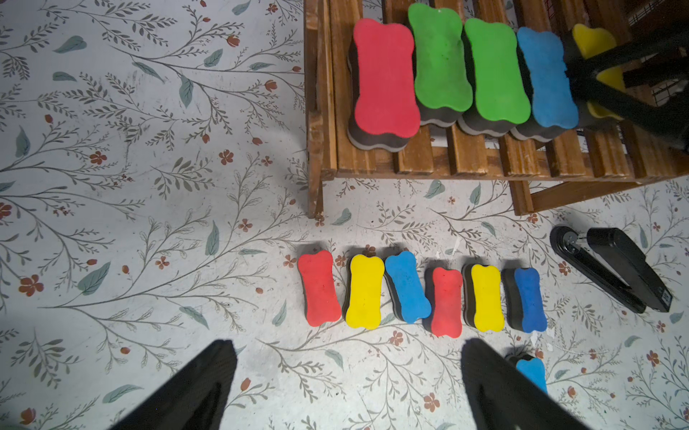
Along where the gripper points, the separation between its tips and the stapler is 168 mm.
Taken left-right from the claw, the blue eraser at 412,305 is located 76 mm right.
Relative to my fingers, the red eraser at 324,309 is on my left.
To bring the tool in line with the stapler, nudge it right.
